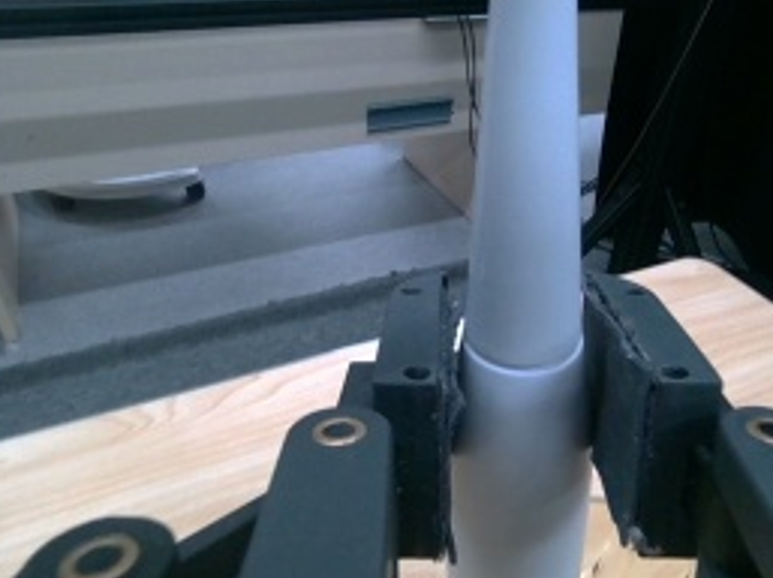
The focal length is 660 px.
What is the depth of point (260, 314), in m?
1.41
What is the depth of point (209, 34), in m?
1.17
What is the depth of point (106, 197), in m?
1.61
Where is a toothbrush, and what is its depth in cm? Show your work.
Position in the image: (518, 383)
Edge pixels: (469, 290), (583, 293)
Span in the image = √((583 - 469)² + (293 - 290)²) = 114 px
Real span ≈ 1.6 cm
Distance = focal length × real span / span in the image = 660 × 1.6 / 114 = 9.3 cm
